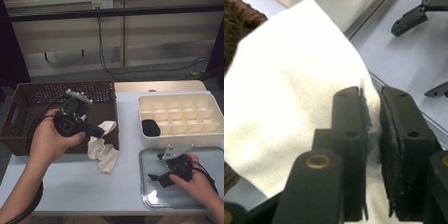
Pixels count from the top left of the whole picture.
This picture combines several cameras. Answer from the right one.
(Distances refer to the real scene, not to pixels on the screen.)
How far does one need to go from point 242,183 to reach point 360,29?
0.200m

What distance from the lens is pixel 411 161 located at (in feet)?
0.252

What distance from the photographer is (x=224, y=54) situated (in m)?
0.277

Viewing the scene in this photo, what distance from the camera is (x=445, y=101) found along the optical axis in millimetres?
333

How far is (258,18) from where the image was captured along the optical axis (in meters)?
0.185

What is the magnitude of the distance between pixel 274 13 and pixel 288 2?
2.1 cm

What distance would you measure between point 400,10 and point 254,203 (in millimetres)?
264

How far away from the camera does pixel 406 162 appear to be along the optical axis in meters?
0.077

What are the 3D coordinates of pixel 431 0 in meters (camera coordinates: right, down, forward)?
(0.098, -0.114, 0.308)

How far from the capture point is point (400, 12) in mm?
359

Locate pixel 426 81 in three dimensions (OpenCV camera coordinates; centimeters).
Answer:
(10.0, -3.4, 33.8)

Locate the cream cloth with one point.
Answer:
(281, 87)

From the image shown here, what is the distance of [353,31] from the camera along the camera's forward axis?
0.335m

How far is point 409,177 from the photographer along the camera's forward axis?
78 millimetres

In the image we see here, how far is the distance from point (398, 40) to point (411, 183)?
0.291 meters
